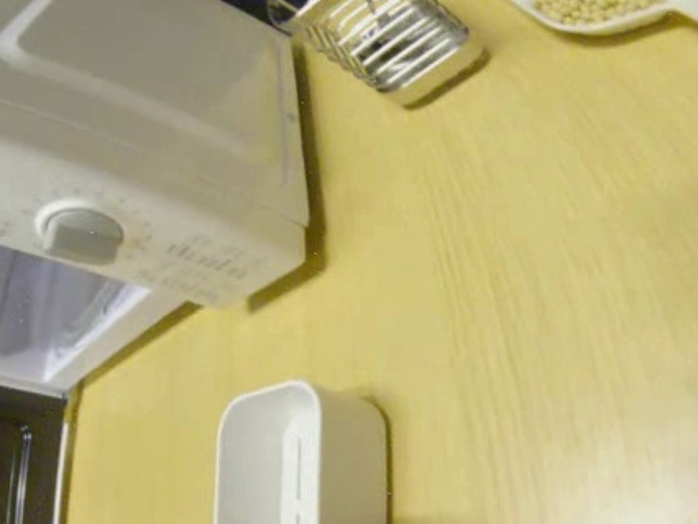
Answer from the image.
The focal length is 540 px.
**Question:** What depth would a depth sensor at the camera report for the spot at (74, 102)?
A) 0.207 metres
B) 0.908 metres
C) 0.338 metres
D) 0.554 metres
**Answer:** A

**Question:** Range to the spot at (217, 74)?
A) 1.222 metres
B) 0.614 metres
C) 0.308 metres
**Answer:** C

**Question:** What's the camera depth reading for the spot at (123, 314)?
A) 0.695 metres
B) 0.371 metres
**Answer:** B

